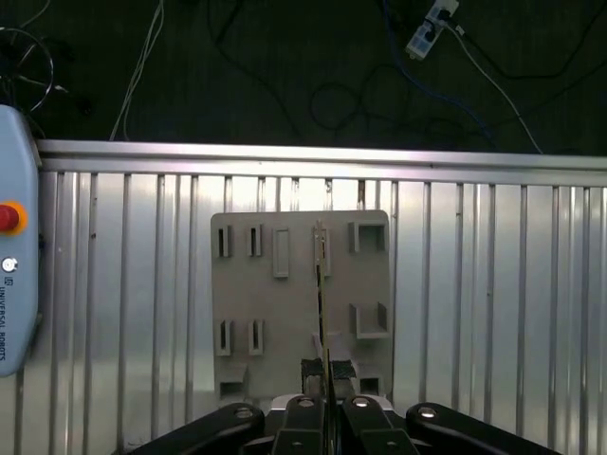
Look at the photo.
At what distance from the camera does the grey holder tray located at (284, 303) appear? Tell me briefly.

The grey holder tray located at (284, 303) appears at a camera distance of 43.6 cm.

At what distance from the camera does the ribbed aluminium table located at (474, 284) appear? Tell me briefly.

The ribbed aluminium table located at (474, 284) appears at a camera distance of 45.1 cm.

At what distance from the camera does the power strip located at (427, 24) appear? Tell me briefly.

The power strip located at (427, 24) appears at a camera distance of 126.9 cm.

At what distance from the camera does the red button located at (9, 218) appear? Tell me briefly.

The red button located at (9, 218) appears at a camera distance of 38.2 cm.

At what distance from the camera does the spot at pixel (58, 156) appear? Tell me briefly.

The spot at pixel (58, 156) appears at a camera distance of 44.4 cm.

